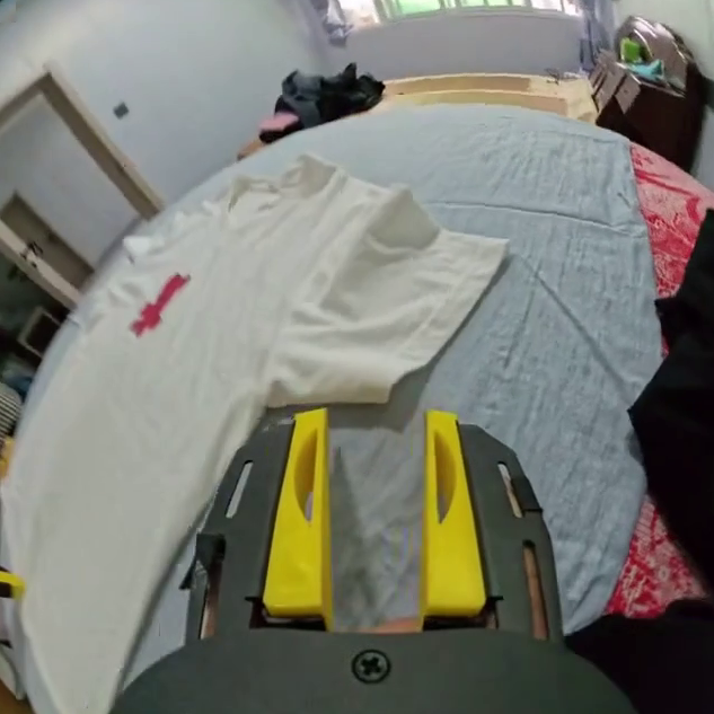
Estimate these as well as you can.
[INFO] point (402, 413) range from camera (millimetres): 180
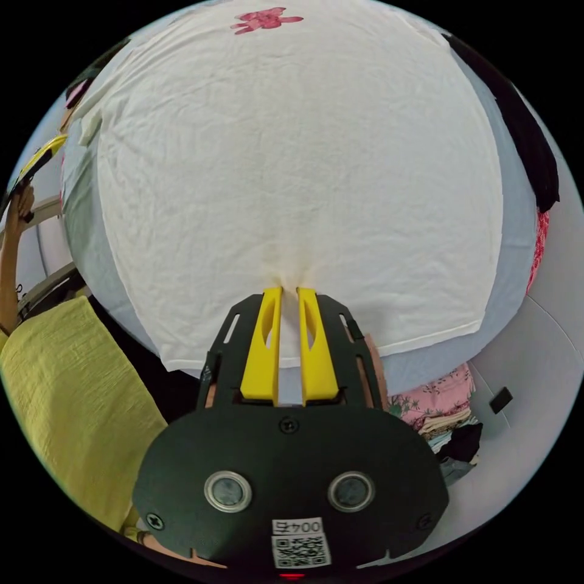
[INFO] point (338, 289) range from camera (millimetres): 136
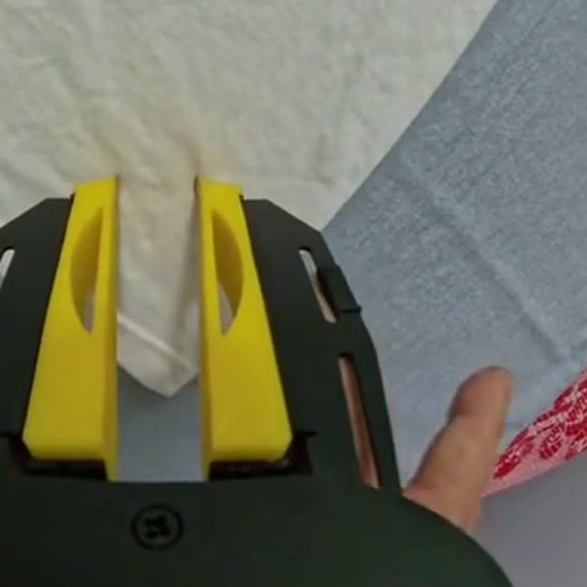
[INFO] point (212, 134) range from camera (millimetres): 206
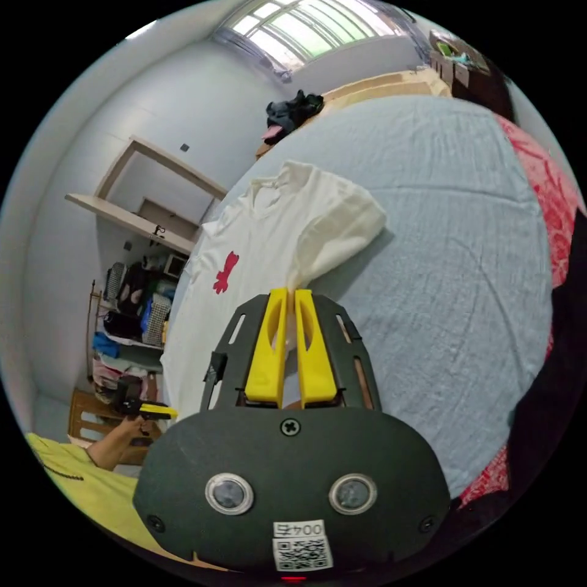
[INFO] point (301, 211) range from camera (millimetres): 259
